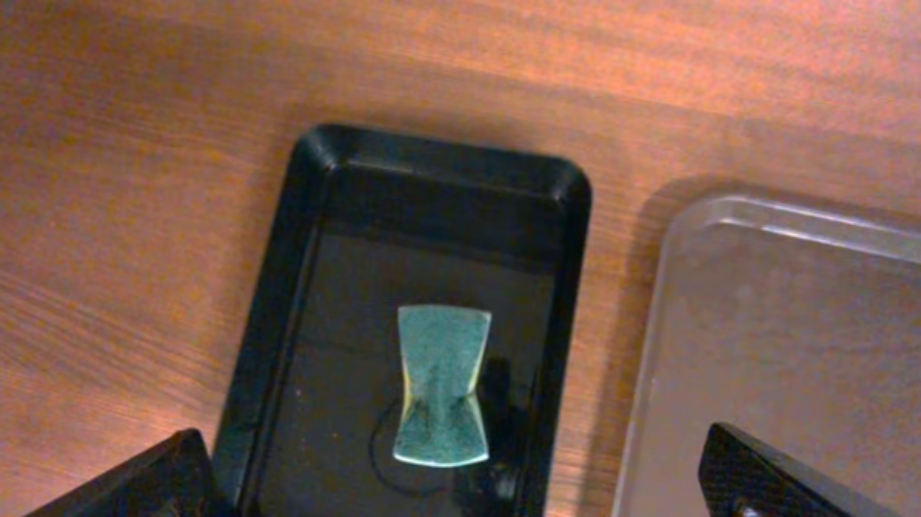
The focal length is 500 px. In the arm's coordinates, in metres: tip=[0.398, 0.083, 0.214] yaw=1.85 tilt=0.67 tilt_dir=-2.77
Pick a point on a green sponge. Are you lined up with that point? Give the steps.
Green sponge: at (442, 440)
Going straight down, the gripper lands at: (479, 407)
Error right in the picture ≈ -0.021 m
Error up in the picture ≈ -0.019 m
Picture right, in the arm's axes = (cos(yaw), sin(yaw)) = (cos(1.85), sin(1.85)) = (-0.276, 0.961)
Picture up, in the arm's axes = (-sin(yaw), cos(yaw)) = (-0.961, -0.276)
Move = error right · picture right + error up · picture up = -0.021 · (-0.276, 0.961) + (-0.019) · (-0.961, -0.276) = (0.024, -0.015) m
New position = tip + move = (0.398, 0.083) + (0.024, -0.015) = (0.422, 0.068) m
Length of the move = √(0.024² + (-0.015)²) = 0.028 m
Lined up (within 0.02 m)? 0.028 ≥ 0.02, so no
